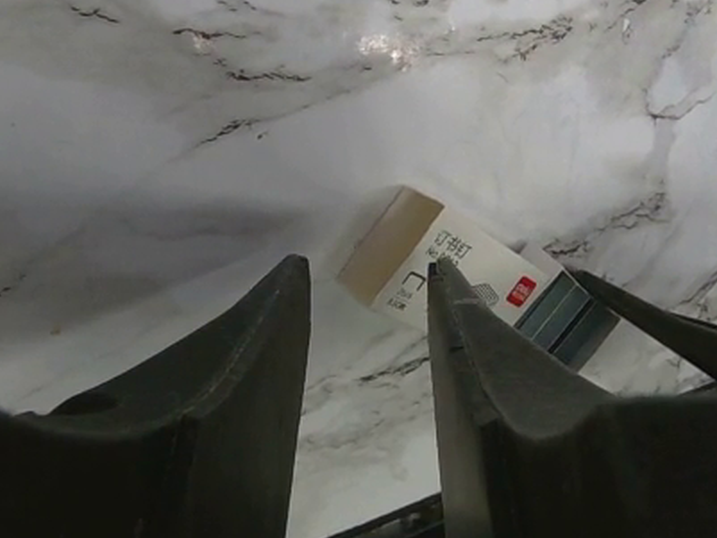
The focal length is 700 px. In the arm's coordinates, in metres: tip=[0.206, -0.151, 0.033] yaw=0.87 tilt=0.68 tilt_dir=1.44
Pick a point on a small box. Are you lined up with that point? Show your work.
Small box: at (419, 229)
Spot straight below the gripper: (319, 226)
Error right in the image ≈ 0.019 m
Error up in the image ≈ -0.001 m
Image right, in the arm's axes = (cos(yaw), sin(yaw)) = (cos(0.87), sin(0.87)) = (0.645, 0.764)
Image up, in the arm's axes = (-sin(yaw), cos(yaw)) = (-0.764, 0.645)
Move = error right × image right + error up × image up = 0.019 × (0.645, 0.764) + (-0.001) × (-0.764, 0.645) = (0.013, 0.014) m
Target = tip + move = (0.206, -0.151) + (0.013, 0.014) = (0.219, -0.137) m
Length of the move = √(0.013² + 0.014²) = 0.019 m
Lined up (within 0.02 m)? 0.019 < 0.02, so yes
